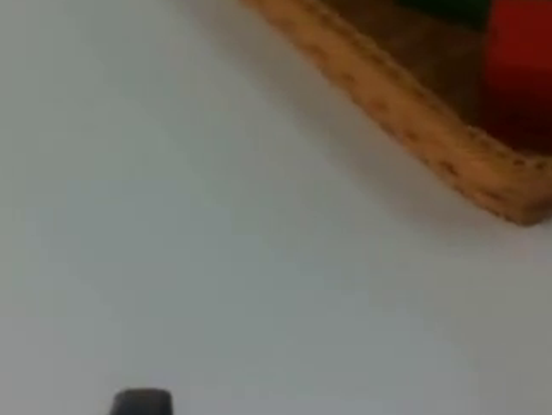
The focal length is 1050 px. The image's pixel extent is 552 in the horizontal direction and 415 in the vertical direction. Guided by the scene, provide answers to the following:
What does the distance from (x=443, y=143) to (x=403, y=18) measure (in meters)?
0.131

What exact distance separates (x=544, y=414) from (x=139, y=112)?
0.239 metres

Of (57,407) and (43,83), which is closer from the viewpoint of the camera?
(57,407)

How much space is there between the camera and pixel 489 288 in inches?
18.60

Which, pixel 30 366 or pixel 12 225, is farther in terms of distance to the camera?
pixel 12 225

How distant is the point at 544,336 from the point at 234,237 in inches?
5.51

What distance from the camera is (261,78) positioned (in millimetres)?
548

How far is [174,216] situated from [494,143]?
0.489ft

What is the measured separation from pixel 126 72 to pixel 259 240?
12.9 centimetres

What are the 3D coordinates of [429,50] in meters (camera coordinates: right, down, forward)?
(0.078, -0.081, 0.547)

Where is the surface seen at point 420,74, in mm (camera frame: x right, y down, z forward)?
(73, -67, 537)

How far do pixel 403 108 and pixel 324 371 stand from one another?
119 millimetres

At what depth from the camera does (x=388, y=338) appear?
1.492 feet

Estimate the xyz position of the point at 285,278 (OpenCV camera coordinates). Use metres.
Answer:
(0.004, 0.032, 0.472)

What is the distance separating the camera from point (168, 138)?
52.1cm

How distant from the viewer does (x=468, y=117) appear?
51.9 centimetres

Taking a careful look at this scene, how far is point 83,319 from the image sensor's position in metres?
0.455

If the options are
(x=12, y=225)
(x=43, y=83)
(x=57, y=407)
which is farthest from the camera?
(x=43, y=83)

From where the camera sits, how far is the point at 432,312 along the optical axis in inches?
18.24

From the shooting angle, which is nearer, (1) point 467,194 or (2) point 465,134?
(2) point 465,134

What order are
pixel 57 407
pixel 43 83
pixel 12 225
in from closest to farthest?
pixel 57 407, pixel 12 225, pixel 43 83

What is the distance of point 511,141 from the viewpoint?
503mm

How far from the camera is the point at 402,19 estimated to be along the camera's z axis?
56.2 cm
